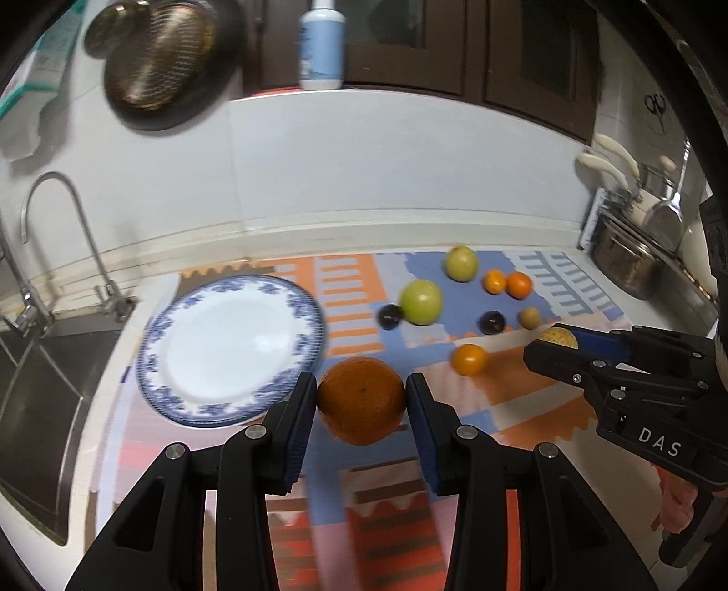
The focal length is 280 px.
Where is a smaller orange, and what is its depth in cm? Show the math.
Pixel: (468, 360)
Opposite edges: (469, 343), (469, 376)
Apparent size = 376 - 343 = 33 px
Real size ≈ 3.1 cm
Depth = focal length × real size / apparent size = 280 × 3.1 / 33 = 26.3 cm
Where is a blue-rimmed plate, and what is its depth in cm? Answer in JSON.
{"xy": [231, 348], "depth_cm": 27.2}
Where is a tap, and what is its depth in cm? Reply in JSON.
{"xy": [119, 304], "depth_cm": 31.5}
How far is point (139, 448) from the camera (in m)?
0.172
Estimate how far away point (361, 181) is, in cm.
38.2
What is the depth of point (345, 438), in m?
0.114
